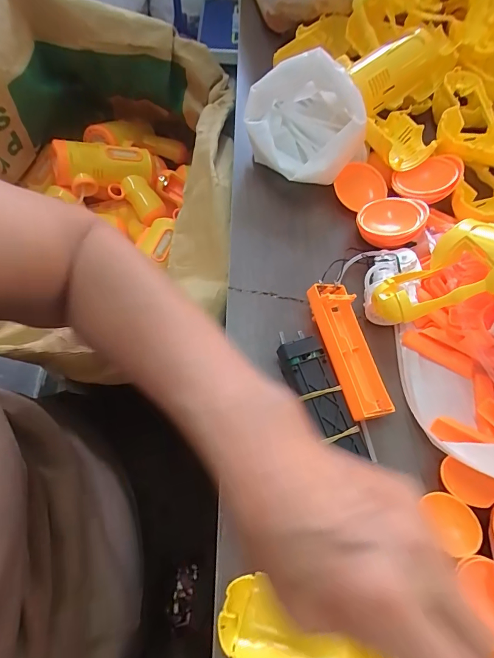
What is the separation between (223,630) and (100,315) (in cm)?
19.7

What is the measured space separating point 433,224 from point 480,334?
117 millimetres

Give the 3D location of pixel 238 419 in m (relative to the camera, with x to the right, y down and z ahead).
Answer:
(-0.004, 0.042, 0.180)

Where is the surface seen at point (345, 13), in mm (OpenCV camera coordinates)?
(122, -392, 483)

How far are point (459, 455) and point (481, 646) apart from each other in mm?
160

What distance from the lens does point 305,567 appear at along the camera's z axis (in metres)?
0.137

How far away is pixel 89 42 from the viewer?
502 mm

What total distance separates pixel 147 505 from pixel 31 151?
0.489m

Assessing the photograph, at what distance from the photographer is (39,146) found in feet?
1.769

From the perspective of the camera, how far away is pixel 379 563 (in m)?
0.130

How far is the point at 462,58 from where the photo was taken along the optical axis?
43.6 cm

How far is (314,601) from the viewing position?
0.140 m

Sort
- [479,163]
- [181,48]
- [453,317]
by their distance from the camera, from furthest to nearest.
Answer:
[181,48] → [479,163] → [453,317]

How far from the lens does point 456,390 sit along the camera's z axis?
0.309 m

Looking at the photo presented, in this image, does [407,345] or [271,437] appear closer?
[271,437]

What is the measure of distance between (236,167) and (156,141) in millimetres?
298

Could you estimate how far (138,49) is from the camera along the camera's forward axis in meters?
0.523

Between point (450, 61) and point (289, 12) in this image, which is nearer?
point (450, 61)

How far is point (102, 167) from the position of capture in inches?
21.21

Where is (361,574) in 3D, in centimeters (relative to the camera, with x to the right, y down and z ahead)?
(3.8, 8.2, 12.9)

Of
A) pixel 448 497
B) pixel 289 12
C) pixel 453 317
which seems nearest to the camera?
pixel 448 497

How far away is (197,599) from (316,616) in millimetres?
359
